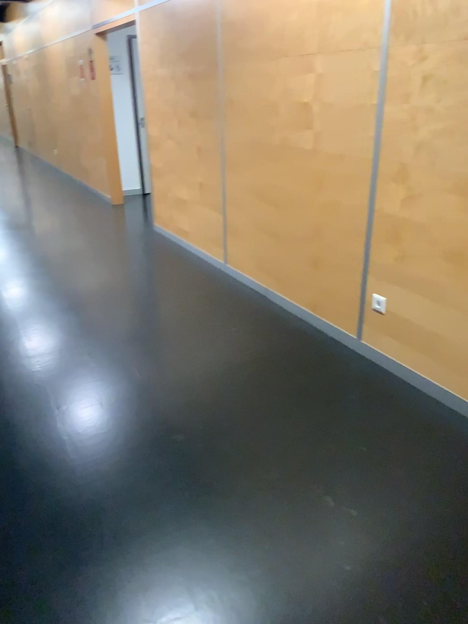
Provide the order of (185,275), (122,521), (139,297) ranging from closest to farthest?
(122,521)
(139,297)
(185,275)

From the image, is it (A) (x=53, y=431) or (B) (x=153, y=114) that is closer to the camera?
(A) (x=53, y=431)

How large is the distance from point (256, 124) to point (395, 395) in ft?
6.36

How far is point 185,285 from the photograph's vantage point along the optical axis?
13.3 ft

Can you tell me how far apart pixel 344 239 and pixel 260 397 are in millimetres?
1005

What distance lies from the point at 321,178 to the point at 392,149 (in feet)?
1.86

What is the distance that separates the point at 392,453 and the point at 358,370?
0.68m

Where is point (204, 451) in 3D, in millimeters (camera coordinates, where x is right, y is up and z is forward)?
(-119, -617, 2182)

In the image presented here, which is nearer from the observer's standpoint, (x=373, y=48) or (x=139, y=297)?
(x=373, y=48)

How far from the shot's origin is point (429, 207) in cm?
229

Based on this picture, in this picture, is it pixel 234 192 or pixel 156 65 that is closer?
pixel 234 192

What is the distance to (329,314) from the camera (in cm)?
313

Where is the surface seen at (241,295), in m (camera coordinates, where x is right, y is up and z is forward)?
(0.06, 0.08, 3.84)

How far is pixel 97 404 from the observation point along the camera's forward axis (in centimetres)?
252

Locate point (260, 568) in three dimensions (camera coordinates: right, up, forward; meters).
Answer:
(0.09, -0.83, 1.64)

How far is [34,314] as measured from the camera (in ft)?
11.7

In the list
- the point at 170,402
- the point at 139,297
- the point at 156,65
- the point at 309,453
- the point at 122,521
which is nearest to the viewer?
the point at 122,521

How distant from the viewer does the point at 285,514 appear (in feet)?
6.04

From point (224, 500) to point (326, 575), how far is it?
0.46 m

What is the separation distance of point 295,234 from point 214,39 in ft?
5.12

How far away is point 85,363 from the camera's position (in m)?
2.91

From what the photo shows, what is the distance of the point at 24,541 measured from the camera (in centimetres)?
175

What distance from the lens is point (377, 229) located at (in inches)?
103
